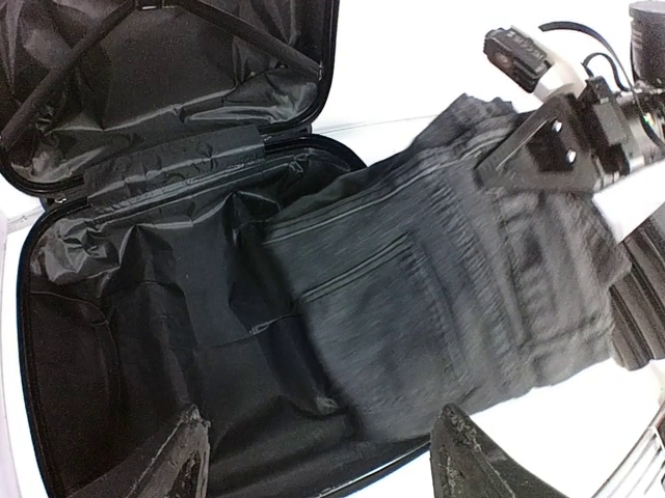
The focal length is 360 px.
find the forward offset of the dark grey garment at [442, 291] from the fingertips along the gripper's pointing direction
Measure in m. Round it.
0.13 meters

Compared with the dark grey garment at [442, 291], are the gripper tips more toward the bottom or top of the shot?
bottom

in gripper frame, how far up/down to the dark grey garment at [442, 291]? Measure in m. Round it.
down by 0.04 meters

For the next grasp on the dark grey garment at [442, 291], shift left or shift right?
right

